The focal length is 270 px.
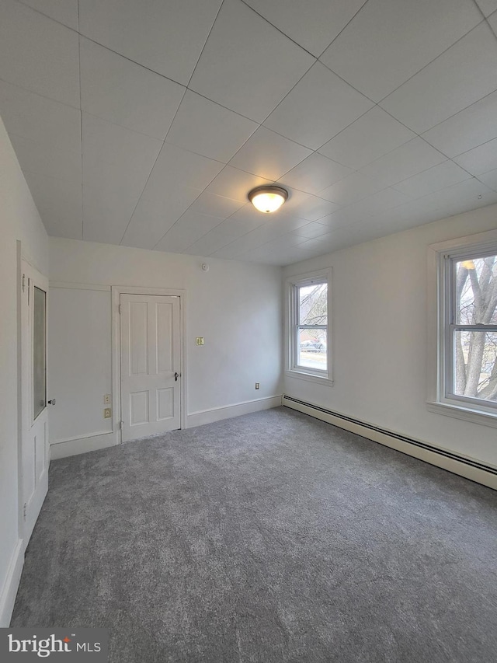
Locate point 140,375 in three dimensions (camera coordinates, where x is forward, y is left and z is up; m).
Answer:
(3.73, 1.49, -0.62)

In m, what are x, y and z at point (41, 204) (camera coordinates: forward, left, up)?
(2.38, 1.84, 1.12)

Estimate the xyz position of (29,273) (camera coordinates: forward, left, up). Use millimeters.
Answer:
(2098, 1707, 455)

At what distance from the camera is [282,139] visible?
1.61 m

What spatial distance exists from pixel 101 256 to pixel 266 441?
3252mm

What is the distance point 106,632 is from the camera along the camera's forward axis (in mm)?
1333

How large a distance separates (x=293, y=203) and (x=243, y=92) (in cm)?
125

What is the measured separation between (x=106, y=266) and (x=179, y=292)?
101cm

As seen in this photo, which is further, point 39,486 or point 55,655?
point 39,486

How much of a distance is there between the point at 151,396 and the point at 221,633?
283 centimetres

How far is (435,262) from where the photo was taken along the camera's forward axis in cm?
293

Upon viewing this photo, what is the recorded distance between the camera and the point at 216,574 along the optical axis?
167cm

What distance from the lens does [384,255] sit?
3434 millimetres

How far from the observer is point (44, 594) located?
5.02 feet

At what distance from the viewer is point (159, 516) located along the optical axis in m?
2.19

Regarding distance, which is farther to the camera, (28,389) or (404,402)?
(404,402)

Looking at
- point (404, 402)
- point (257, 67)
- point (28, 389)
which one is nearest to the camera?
point (257, 67)

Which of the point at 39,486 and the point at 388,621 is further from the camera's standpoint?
the point at 39,486

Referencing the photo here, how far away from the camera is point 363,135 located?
5.19 ft

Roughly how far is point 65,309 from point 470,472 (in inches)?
187

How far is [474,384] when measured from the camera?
2.76m

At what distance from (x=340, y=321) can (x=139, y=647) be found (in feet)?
12.3

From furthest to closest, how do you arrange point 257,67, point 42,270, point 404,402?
1. point 404,402
2. point 42,270
3. point 257,67
